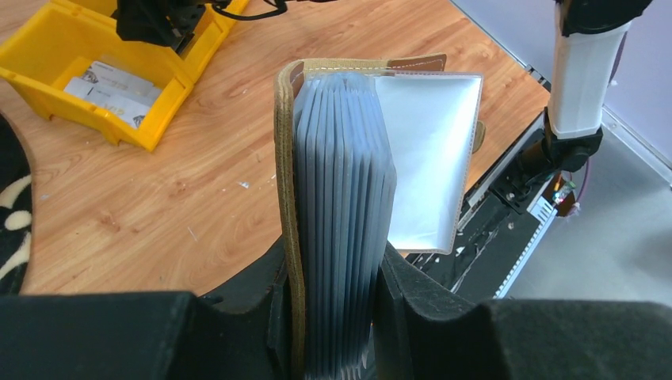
(1) How far does the surface at (x=145, y=199) sit from the surface at (x=276, y=189), in centimetres? Leave out the unit.
Solution: 16.5
(2) whats closer to the camera the surface at (x=121, y=288) or the surface at (x=276, y=189)
Solution: surface at (x=121, y=288)
(3) depth of the surface at (x=74, y=86)
Report lengths in centimetres. Leave out the unit.
Solution: 45.2
(4) Measure the straight-line distance from the surface at (x=571, y=79) to the surface at (x=121, y=288). Report lengths in centimetres. Leave out the unit.
Solution: 56.9
(5) If you measured straight from the surface at (x=74, y=86) to the surface at (x=446, y=279) with a ruler, what would you get, in centimetres? Leave out the unit.
Solution: 57.5
(6) Tell me the distance from the camera to the surface at (x=145, y=199). Report lengths in centimetres. Leave out the unit.
Solution: 43.1
